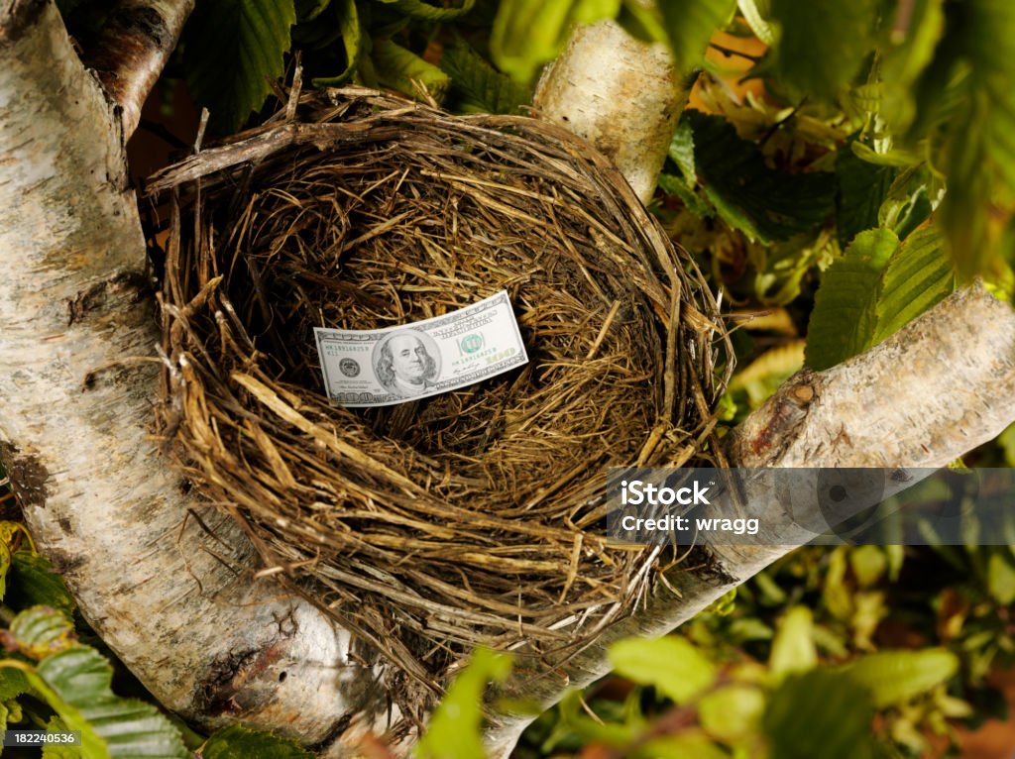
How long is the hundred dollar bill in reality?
It's about 6.0 centimetres long.

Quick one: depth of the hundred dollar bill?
34.8 centimetres or so.

